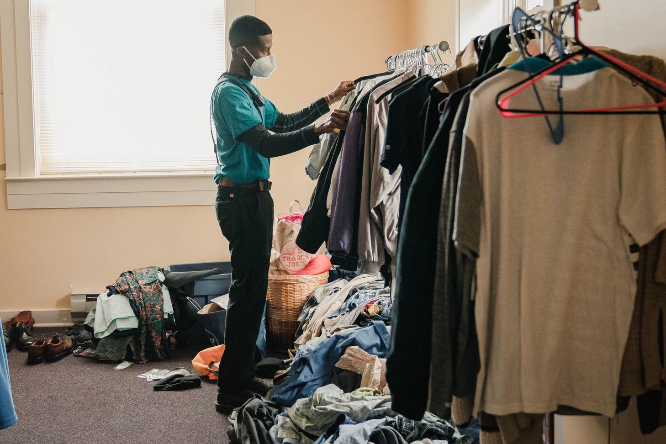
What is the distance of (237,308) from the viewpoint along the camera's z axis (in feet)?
8.94

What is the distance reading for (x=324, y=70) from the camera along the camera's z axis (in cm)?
425

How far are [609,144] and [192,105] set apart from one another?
3421 millimetres

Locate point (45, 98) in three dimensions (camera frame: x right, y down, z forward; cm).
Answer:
(-190, -82, 413)

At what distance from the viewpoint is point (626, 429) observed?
1.60m

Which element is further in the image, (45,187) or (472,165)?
(45,187)

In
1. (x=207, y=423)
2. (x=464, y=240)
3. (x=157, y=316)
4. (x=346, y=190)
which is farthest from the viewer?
(x=157, y=316)

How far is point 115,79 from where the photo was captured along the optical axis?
4.16 metres

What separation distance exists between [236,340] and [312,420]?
1.89 feet

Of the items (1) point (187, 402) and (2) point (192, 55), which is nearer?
(1) point (187, 402)

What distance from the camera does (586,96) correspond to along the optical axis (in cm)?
121

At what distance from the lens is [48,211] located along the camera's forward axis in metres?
4.17

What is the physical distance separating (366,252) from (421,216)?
28.7 inches

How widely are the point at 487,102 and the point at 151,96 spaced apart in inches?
134

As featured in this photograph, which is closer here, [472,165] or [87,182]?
[472,165]

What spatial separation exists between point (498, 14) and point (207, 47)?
195 cm

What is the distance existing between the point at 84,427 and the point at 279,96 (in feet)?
7.98

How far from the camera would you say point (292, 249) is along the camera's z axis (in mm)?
3535

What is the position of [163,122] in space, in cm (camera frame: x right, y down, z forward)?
(-114, -67, 422)

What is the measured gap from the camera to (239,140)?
8.43ft

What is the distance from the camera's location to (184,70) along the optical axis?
4.19 m

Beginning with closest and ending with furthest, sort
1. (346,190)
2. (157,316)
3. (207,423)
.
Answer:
(346,190), (207,423), (157,316)

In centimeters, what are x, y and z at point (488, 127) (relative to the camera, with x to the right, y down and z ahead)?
(30, -18, 120)
